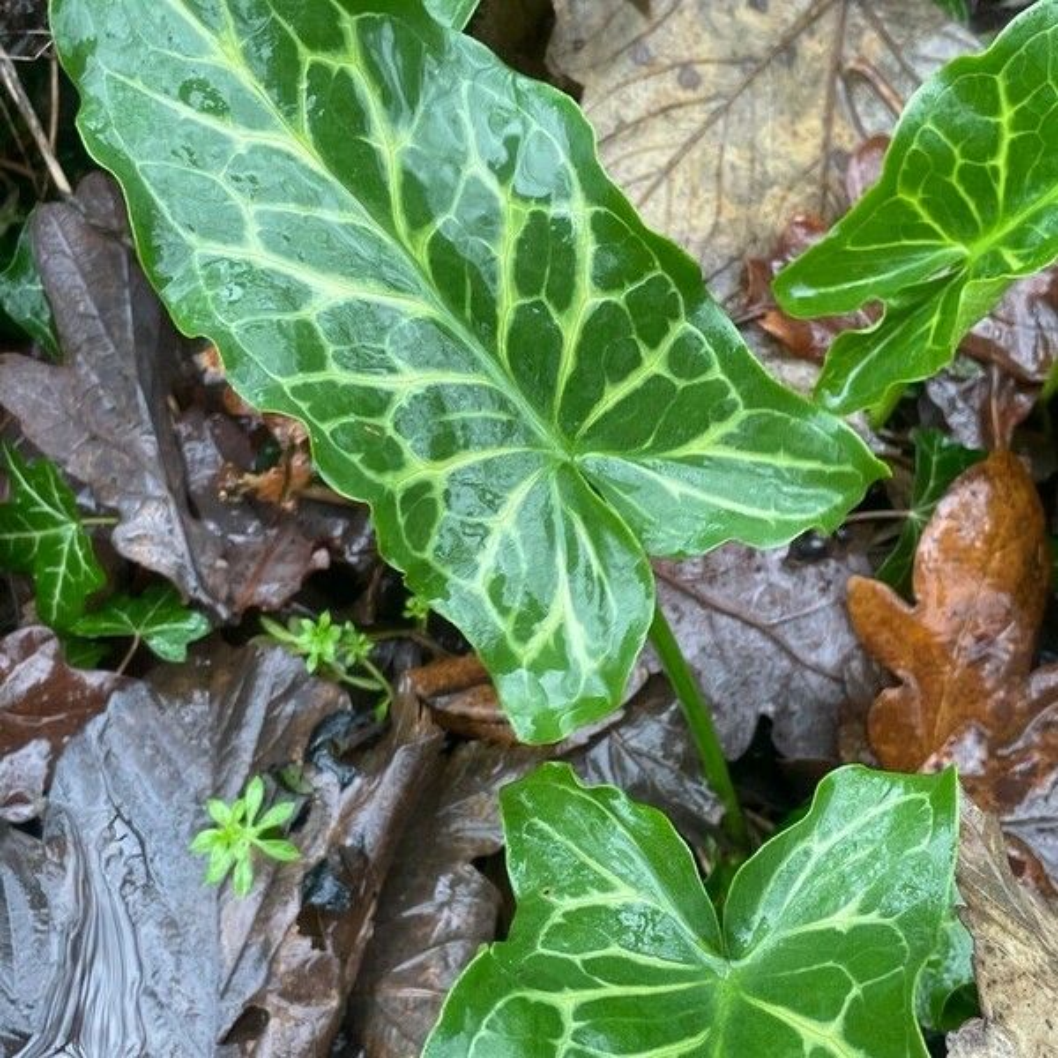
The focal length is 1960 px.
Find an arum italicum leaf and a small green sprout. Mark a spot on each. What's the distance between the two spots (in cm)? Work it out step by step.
Arum italicum leaf: at (672, 944), depth ≈ 40.5 cm
Small green sprout: at (334, 653), depth ≈ 47.2 cm
Gap across the image ≈ 9.5 cm
Depth gap = 47.2 - 40.5 = 6.7 cm
Distance = √(gap across the image² + depth gap²) = √(9.5² + 6.7²) = 11.6 cm
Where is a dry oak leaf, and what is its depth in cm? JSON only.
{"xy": [961, 618], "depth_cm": 46.9}
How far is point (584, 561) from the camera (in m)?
0.40
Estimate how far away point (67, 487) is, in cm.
48.3
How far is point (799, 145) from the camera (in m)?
0.51
